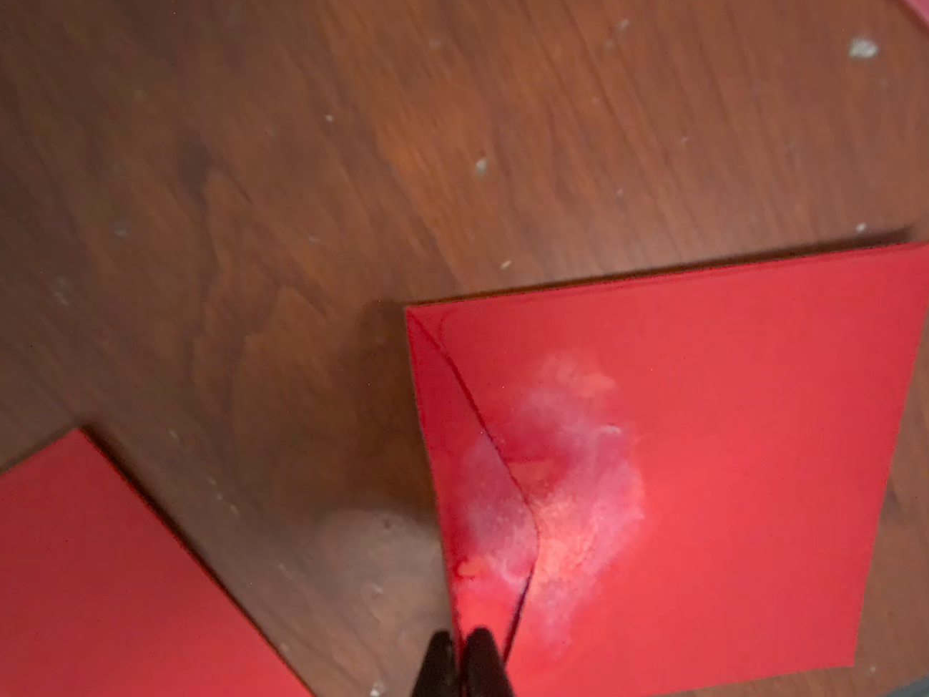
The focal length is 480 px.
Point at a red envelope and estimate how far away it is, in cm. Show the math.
Pixel: (663, 423)
Opposite edges: (439, 515), (890, 458)
Size in pixels = √((890 − 439)² + (515 − 458)²) = 455 px
Physical size ≈ 10.9 cm
Distance = focal length × physical size / size in pixels = 480 × 10.9 / 455 = 11.5 cm
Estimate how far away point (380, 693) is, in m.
0.132
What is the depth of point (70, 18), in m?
0.083
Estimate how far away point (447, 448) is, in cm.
10.4
